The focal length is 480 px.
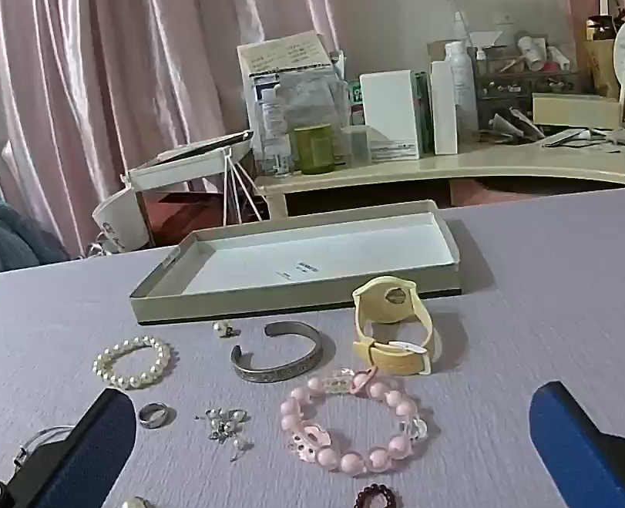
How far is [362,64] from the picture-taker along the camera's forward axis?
120.2cm

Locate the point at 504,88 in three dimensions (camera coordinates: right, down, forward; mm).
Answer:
(472, -412, 1060)

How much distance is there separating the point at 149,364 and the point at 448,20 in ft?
3.885

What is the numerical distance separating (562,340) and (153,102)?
1198mm

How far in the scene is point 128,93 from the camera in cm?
116.9

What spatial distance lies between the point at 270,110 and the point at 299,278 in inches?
21.24

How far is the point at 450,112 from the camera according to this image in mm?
924

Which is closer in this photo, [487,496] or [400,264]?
[487,496]

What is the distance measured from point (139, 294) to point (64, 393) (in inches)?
5.03

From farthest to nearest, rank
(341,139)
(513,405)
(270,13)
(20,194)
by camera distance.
1. (20,194)
2. (270,13)
3. (341,139)
4. (513,405)

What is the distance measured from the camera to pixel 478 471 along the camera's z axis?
0.671 feet

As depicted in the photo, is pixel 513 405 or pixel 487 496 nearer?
pixel 487 496

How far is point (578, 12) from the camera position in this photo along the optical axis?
1.097 meters

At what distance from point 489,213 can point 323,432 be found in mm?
389

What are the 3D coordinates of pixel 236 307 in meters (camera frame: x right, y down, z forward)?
(-0.065, 0.045, 0.399)

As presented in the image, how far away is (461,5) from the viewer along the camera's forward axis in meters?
1.108

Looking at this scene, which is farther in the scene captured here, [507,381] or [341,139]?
[341,139]

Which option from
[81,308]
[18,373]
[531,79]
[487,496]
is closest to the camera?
[487,496]

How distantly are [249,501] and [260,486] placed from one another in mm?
11

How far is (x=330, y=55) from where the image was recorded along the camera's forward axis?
1.027m

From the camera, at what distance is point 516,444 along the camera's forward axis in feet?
0.704

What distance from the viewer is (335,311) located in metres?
0.386

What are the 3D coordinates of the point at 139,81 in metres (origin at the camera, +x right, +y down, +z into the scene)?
(-0.474, -0.467, 1.174)
